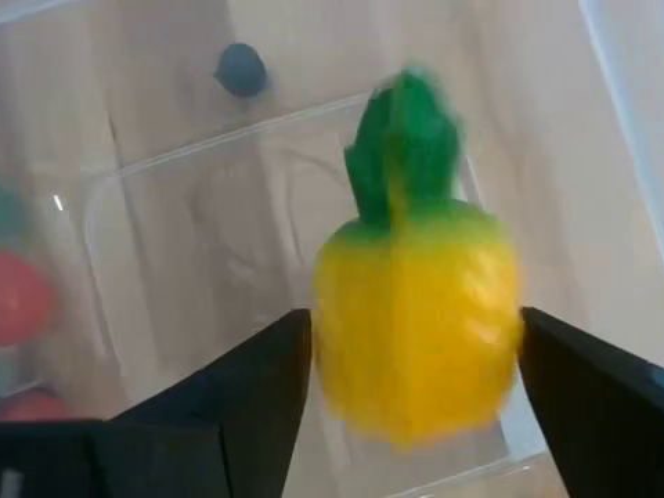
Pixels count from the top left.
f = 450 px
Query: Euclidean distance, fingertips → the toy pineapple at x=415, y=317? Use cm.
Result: about 2.4 centimeters
